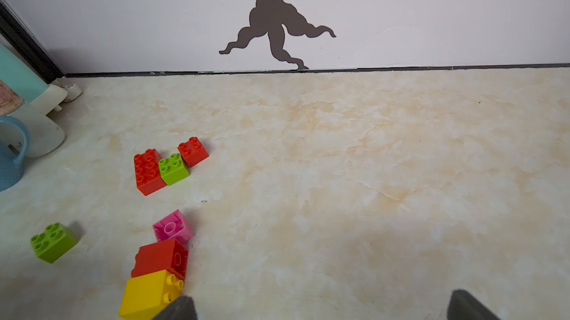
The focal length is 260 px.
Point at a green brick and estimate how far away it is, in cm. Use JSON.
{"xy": [54, 242], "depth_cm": 31.5}
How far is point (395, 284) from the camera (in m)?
0.27
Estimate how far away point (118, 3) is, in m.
0.53
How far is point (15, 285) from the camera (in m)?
0.31
